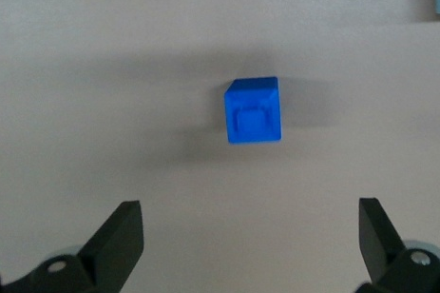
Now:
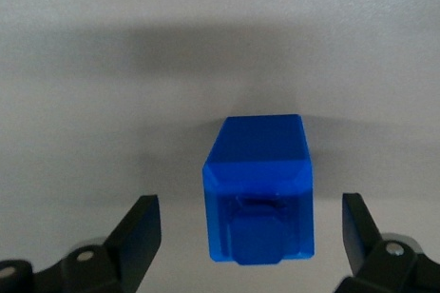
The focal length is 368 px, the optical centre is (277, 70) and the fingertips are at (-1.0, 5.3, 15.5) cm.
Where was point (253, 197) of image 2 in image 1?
[248, 106]
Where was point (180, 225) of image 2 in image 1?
[211, 146]
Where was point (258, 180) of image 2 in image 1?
[252, 98]
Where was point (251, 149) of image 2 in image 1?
[248, 88]
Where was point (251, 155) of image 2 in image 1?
[248, 89]
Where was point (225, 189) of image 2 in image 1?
[234, 104]
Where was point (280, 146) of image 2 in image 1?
[262, 83]
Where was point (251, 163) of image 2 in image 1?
[248, 91]
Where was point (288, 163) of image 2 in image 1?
[266, 90]
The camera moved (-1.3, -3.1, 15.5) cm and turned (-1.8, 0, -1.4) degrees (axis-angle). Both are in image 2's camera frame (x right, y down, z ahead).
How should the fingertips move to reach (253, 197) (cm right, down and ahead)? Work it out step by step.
Same point in image 1: (248, 106)
Lens distortion: small
Without the rotation = (248, 106) rotated by (1.8, 0, 1.4) degrees = (247, 94)
Shift in y = 94 - 197 = -103 px
Pixels from centre = 94 - 70 = 24 px
Depth = (focal length * move down - pixels from centre * move ahead) / shift = (368 * (-3.1) - 24 * 15.5) / (-103) = (-1140.8 - 372) / (-103) = -1512.8 / (-103) = 14.7 cm
Right of the camera = (x - centre x) * depth / focal length = (253 - 277) * 14.7 / 368 = -1.0 cm
Down from the camera = (y - centre y) * depth / focal length = (197 - 70) * 14.7 / 368 = 5.1 cm
Offset = (right, down, depth) - fingertips = (-1.0, 5.1, 14.7) - (-1.0, 5.3, 15.5) = (0.0, -0.2, -0.8) cm
Between the fingers? yes
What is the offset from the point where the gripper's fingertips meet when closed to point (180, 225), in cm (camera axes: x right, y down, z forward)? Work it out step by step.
Same point in image 1: (211, 146)
Lens distortion: small
Without the rotation = (211, 146) rotated by (1.8, 0, 1.4) degrees = (210, 132)
Shift in y = 132 - 225 = -93 px
Pixels from centre = 132 - 70 = 62 px
Depth = (focal length * move down - pixels from centre * move ahead) / shift = (368 * (-3.1) - 62 * 15.5) / (-93) = (-1140.8 - 961) / (-93) = -2101.8 / (-93) = 22.6 cm
Right of the camera = (x - centre x) * depth / focal length = (180 - 277) * 22.6 / 368 = -6.0 cm
Down from the camera = (y - centre y) * depth / focal length = (225 - 70) * 22.6 / 368 = 9.5 cm
Offset = (right, down, depth) - fingertips = (-6.0, 9.5, 22.6) - (-1.0, 5.3, 15.5) = (-5.0, 4.2, 7.1) cm
Between the fingers? no
